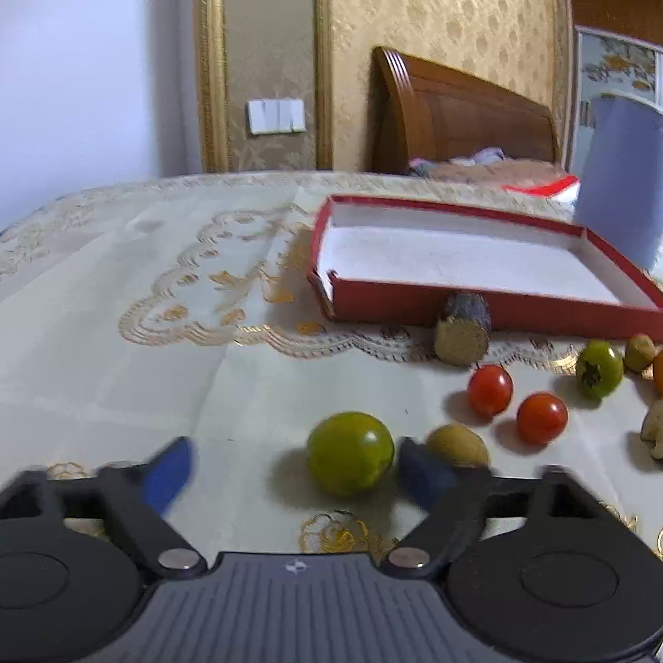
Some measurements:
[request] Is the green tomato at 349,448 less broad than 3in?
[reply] Yes.
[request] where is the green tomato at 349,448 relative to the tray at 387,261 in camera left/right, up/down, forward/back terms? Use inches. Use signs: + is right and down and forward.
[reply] (-2.4, +4.4, -7.5)
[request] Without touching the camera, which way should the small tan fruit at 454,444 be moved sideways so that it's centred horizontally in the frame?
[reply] left
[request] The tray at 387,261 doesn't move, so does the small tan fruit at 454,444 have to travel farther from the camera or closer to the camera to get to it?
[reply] farther
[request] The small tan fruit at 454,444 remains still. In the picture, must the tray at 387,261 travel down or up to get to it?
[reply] down
